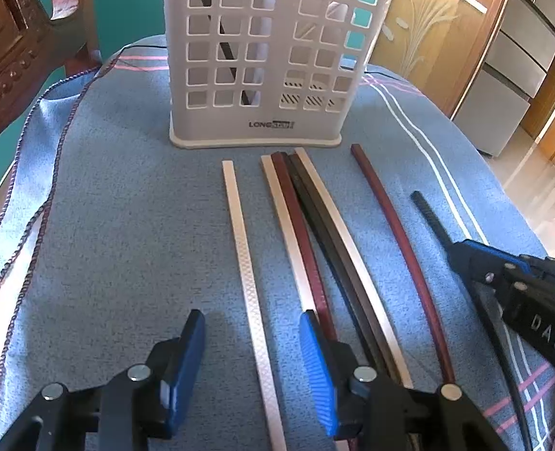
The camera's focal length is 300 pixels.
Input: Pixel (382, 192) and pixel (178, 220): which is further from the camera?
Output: pixel (382, 192)
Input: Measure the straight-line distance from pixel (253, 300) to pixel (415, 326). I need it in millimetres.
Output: 86
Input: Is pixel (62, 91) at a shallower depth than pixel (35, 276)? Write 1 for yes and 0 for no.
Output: 0
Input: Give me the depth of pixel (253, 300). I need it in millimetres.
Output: 132
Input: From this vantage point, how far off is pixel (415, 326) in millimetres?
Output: 138
